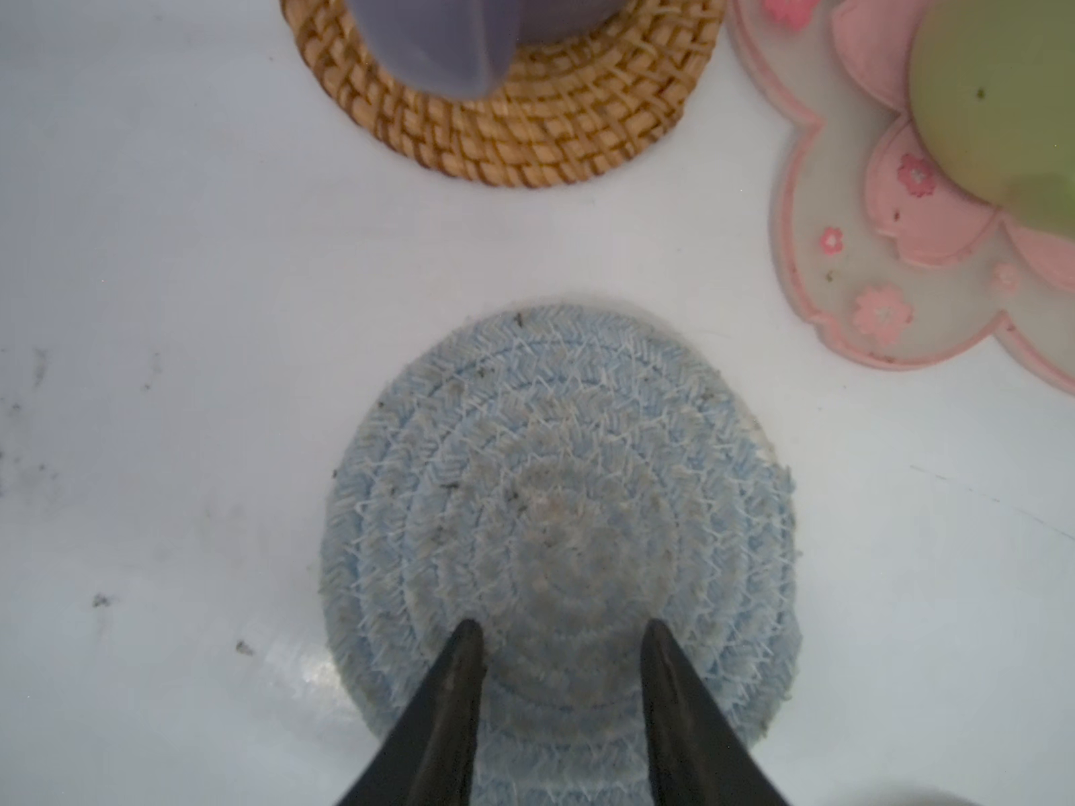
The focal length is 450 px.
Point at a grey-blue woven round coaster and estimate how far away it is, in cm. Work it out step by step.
Location: (561, 455)
Edges: (320, 554), (796, 554)
Span in the image = 796 - 320 = 476 px
True span ≈ 10.8 cm
Distance = focal length * true span / span in the image = 450 * 10.8 / 476 = 10.2 cm
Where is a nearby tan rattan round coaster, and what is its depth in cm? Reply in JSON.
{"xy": [537, 132], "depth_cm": 10.6}
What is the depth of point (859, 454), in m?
0.112
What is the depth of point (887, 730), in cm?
10.9
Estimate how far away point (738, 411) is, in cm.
10.7
